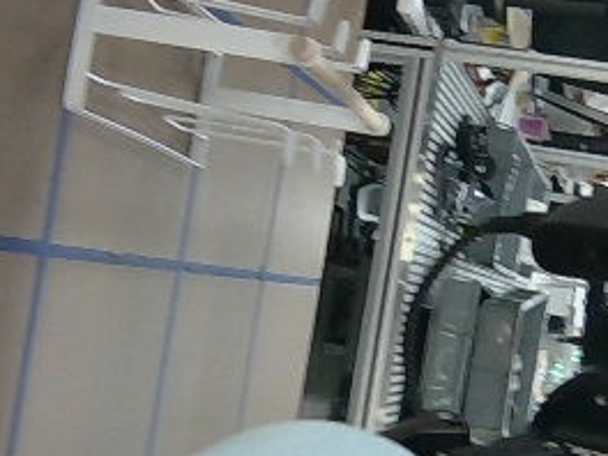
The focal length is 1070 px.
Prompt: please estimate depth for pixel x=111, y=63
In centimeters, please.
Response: Pixel x=111, y=63 sits about 77.8 centimeters away.

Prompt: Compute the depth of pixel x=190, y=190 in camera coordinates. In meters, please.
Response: The camera is 0.927 meters from pixel x=190, y=190.

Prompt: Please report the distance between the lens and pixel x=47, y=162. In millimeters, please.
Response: 727 millimeters from the camera.

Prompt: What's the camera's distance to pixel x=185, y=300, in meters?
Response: It's roughly 0.957 meters from the lens.

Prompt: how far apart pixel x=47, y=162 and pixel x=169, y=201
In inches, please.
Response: Somewhere around 7.1 inches.

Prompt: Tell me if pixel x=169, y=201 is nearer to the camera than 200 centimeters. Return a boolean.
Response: True

